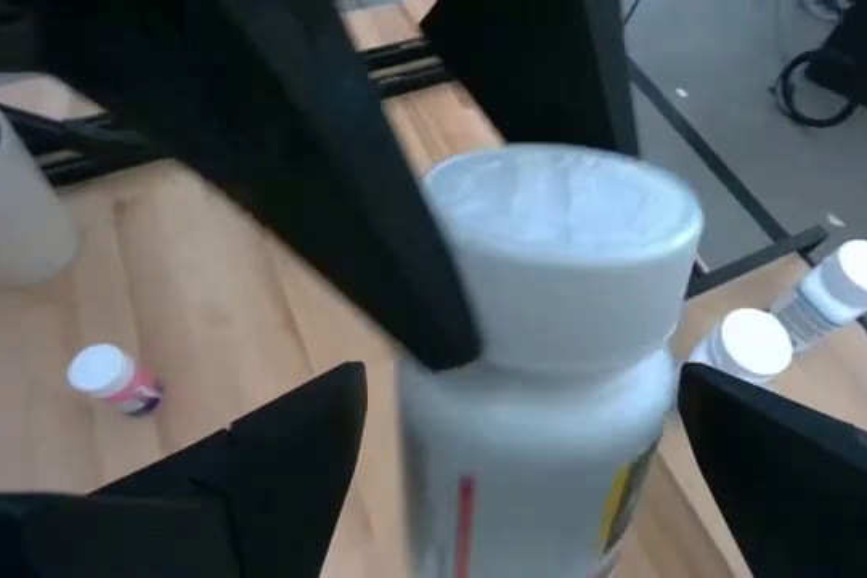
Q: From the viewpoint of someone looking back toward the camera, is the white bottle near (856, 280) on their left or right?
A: left
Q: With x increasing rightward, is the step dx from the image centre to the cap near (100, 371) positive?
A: no
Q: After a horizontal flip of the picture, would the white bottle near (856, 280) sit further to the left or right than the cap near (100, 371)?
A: left
